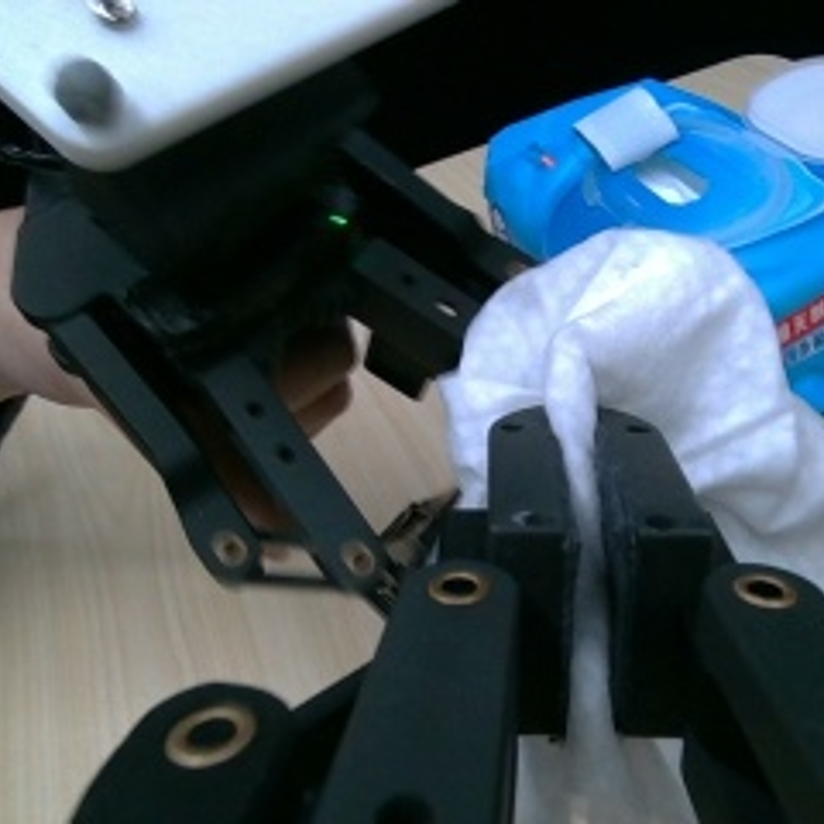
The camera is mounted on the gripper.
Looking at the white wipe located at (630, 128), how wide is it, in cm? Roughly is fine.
4 cm
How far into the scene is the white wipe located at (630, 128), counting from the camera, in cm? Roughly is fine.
About 36 cm from the camera.
